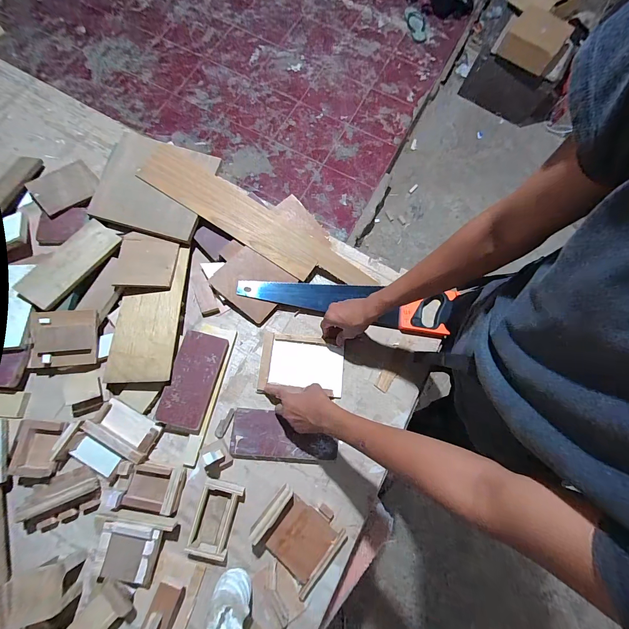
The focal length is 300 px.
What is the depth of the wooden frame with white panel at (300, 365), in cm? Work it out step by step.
Opposite edges: (260, 362), (343, 369)
Actual span ≈ 18.9 cm
Span in pixels = √((343 − 260)² + (369 − 362)²) = 83 px
Distance from the camera = focal length × actual span / span in pixels = 300 × 18.9 / 83 = 68.3 cm
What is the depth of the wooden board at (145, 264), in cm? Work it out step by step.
Opposite edges: (117, 256), (174, 270)
Actual span ≈ 13.4 cm
Span in pixels = √((174 − 117)² + (270 − 256)²) = 59 px
Distance from the camera = focal length × actual span / span in pixels = 300 × 13.4 / 59 = 68.1 cm
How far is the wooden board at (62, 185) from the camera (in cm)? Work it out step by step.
Opposite edges: (35, 202), (96, 175)
Actual span ≈ 16.7 cm
Span in pixels = √((96 − 35)² + (202 − 175)²) = 67 px
Distance from the camera = focal length × actual span / span in pixels = 300 × 16.7 / 67 = 74.8 cm
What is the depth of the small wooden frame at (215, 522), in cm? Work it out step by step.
Opposite edges: (228, 482), (204, 561)
Actual span ≈ 15.7 cm
Span in pixels = √((228 − 204)² + (561 − 482)²) = 83 px
Distance from the camera = focal length × actual span / span in pixels = 300 × 15.7 / 83 = 56.7 cm
